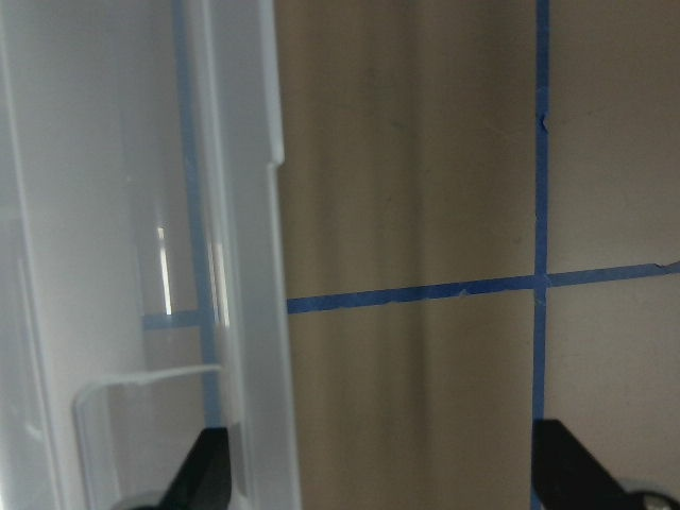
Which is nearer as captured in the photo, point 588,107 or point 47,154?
point 47,154

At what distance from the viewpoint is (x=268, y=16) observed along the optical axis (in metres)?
0.29

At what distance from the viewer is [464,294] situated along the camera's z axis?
349 mm

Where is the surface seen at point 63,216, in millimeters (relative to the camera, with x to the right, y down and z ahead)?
(-159, -22, 281)

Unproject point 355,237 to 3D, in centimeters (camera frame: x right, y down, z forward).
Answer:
(0.9, -1.2, 32.5)

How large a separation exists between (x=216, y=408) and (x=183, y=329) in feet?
0.19

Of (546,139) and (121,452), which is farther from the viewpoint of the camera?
(546,139)

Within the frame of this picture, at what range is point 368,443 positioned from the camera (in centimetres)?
34.9

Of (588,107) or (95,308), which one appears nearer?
(95,308)

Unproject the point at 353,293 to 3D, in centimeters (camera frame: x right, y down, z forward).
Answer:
(0.7, 2.6, 33.0)

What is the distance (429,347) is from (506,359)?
0.06 meters

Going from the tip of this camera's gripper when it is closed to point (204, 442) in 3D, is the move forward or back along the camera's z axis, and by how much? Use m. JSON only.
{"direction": "back", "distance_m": 0.027}

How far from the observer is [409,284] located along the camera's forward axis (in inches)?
13.33

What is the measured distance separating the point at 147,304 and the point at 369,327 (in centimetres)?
14.3

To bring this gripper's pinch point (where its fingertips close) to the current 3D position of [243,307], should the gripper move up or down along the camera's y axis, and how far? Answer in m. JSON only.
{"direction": "up", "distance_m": 0.024}

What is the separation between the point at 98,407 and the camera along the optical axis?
0.30m

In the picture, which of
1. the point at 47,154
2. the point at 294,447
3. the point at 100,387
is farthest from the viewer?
the point at 294,447

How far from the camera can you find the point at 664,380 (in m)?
0.40

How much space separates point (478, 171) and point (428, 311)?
103mm

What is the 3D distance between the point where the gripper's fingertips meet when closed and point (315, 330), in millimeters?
170

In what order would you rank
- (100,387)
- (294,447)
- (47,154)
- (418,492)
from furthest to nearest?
1. (418,492)
2. (294,447)
3. (100,387)
4. (47,154)

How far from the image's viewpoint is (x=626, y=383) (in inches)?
15.49

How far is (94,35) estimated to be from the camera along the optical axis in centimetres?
27.3

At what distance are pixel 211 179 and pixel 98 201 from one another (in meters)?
0.07

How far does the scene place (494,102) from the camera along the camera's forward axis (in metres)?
0.33

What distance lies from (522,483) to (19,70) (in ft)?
1.44

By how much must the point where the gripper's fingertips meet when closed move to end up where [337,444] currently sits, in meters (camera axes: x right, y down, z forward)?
(-0.015, 0.074, 0.183)
